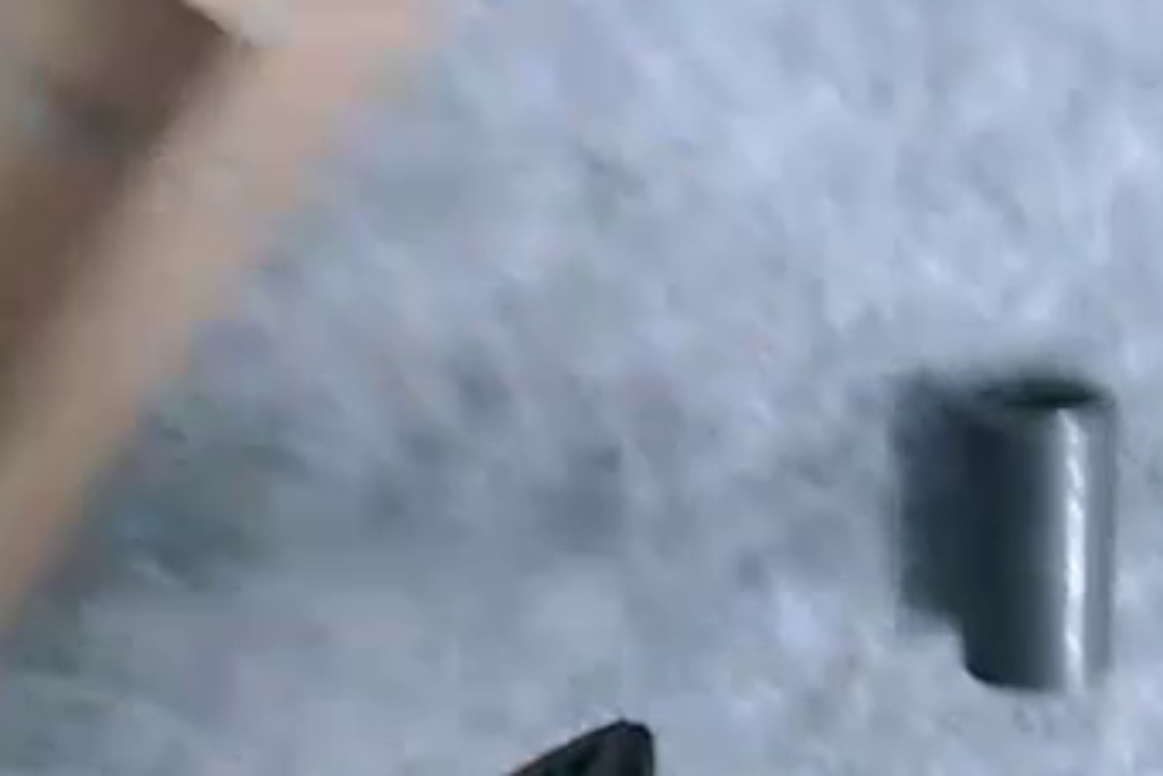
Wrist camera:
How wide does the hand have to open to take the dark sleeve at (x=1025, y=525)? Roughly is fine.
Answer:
~2 cm
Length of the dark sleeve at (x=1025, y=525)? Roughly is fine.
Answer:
~4 cm
